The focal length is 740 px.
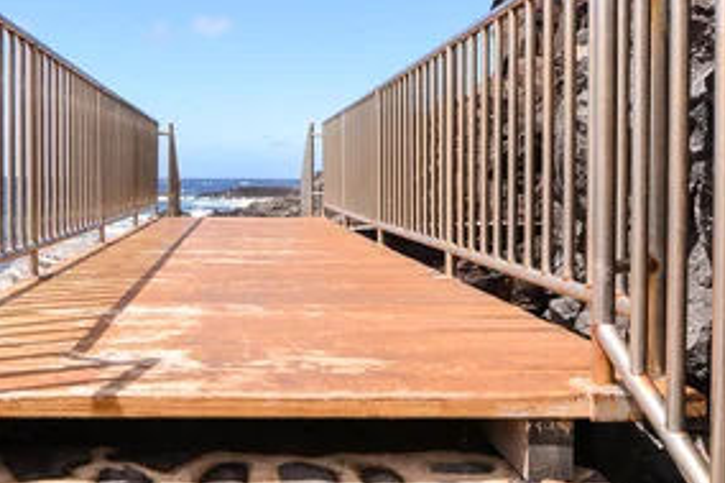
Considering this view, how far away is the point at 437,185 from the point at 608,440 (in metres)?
1.76

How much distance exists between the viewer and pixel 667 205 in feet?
5.43

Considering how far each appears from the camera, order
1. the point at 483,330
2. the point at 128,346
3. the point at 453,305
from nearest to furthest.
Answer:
1. the point at 128,346
2. the point at 483,330
3. the point at 453,305

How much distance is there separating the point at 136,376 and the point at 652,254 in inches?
47.9

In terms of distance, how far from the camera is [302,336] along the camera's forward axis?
2.45 metres

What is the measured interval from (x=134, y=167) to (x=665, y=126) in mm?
5750

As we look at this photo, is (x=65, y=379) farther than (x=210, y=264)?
No

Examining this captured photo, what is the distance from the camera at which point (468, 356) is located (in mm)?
2210

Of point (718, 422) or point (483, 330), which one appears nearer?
point (718, 422)

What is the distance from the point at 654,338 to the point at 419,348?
70 centimetres

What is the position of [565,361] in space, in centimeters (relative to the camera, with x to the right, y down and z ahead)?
(53, 32, 216)

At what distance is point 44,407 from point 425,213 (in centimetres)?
301

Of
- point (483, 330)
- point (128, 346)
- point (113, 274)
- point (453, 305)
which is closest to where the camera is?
point (128, 346)

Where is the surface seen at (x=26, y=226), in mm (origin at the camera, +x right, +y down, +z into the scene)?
(-1506, -65, 3138)

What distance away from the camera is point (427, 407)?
1.81 metres

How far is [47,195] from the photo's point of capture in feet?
11.5

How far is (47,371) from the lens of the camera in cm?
185

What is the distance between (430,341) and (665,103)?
1037mm

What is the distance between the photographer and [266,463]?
1.87 meters

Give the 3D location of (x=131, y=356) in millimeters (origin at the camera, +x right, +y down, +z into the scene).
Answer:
(-658, 325, 2049)

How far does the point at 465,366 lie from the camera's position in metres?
2.09

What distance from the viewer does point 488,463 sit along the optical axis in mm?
1976

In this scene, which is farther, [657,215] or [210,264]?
[210,264]
